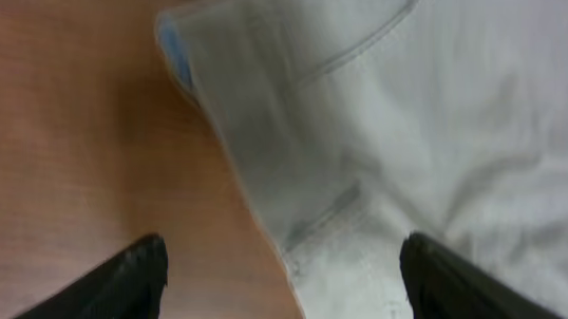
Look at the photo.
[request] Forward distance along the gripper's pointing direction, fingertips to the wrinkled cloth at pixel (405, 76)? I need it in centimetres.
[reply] 15.1 cm
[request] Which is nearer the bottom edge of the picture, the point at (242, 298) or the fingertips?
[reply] the point at (242, 298)
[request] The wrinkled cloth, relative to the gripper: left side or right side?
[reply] right
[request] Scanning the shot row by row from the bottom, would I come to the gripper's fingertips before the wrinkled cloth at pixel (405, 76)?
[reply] yes
